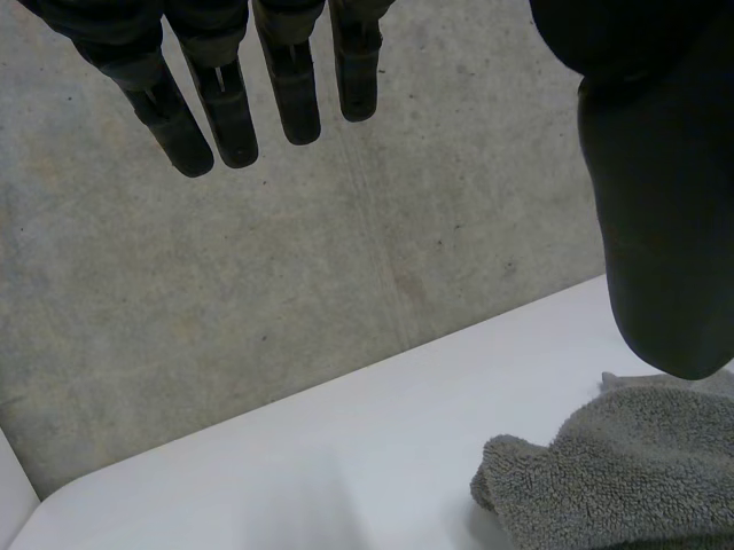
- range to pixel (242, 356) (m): 0.665
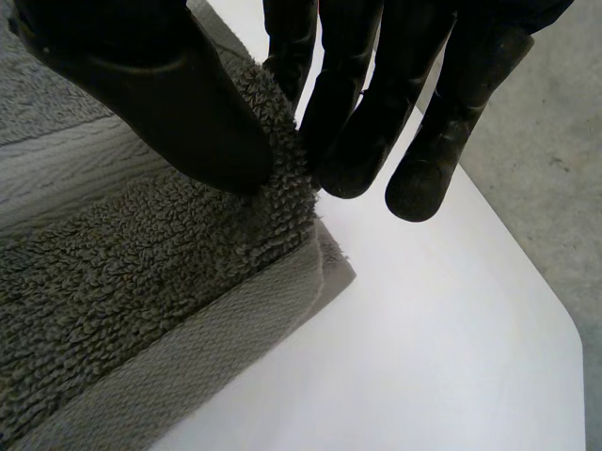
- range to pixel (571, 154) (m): 0.498
